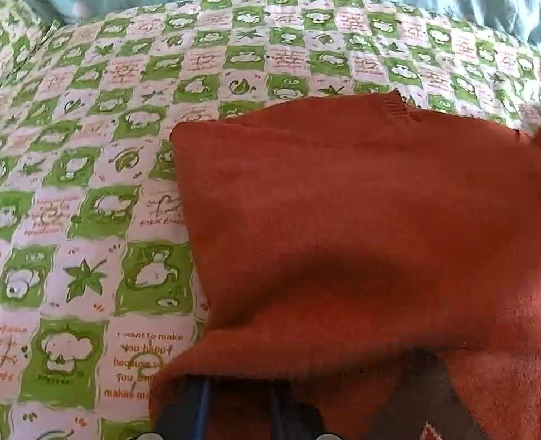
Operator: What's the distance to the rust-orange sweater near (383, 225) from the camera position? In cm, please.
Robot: 14.8cm
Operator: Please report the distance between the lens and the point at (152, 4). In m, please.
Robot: 0.367m
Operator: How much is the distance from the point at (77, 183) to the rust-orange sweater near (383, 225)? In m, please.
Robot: 0.187m
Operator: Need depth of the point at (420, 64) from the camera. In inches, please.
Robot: 12.9in
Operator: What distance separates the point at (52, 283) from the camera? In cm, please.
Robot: 15.1cm
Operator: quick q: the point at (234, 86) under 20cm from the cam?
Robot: Nope
